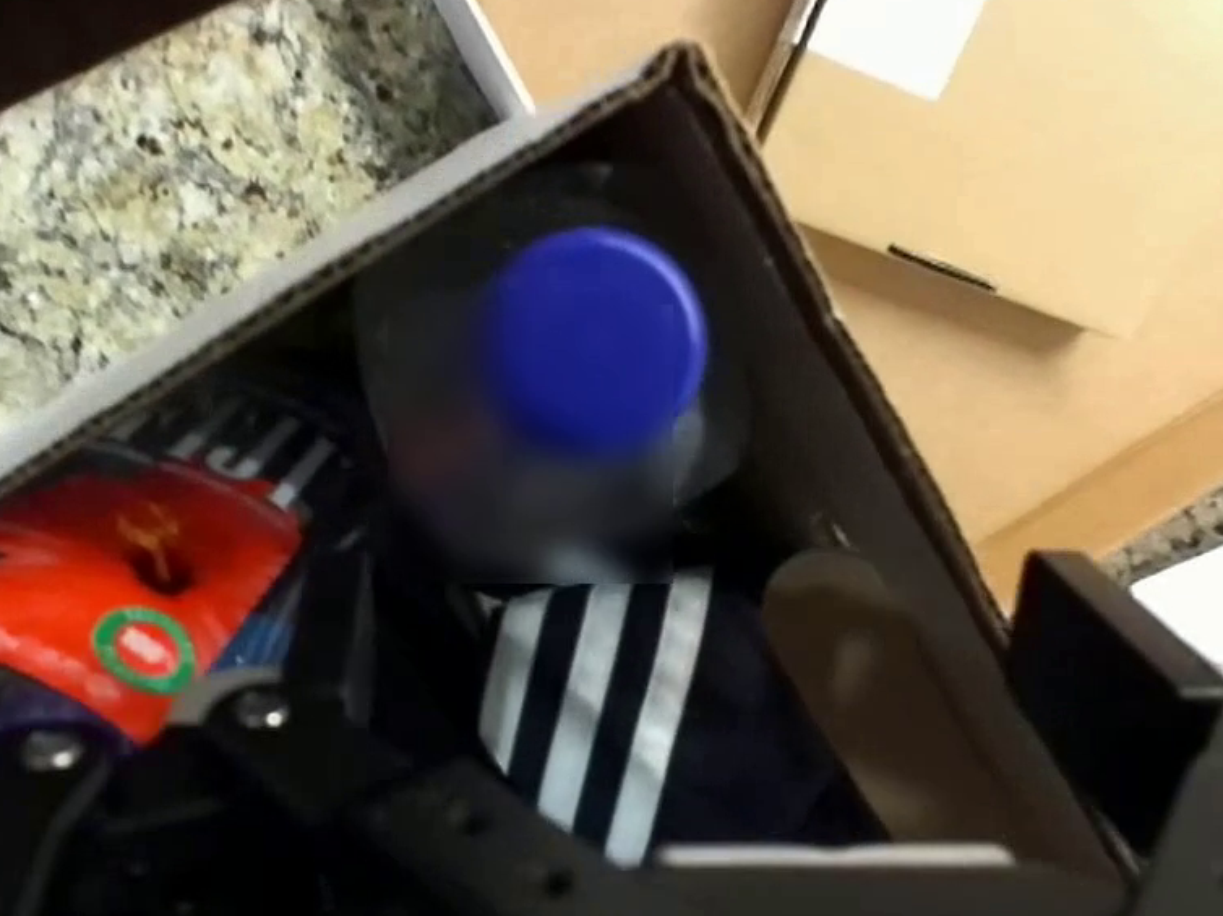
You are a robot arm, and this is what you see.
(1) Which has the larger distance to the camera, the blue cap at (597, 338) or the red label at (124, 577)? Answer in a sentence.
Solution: The red label is the more distant one.
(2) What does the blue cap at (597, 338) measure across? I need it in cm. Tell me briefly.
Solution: Somewhere near 2.9 centimetres.
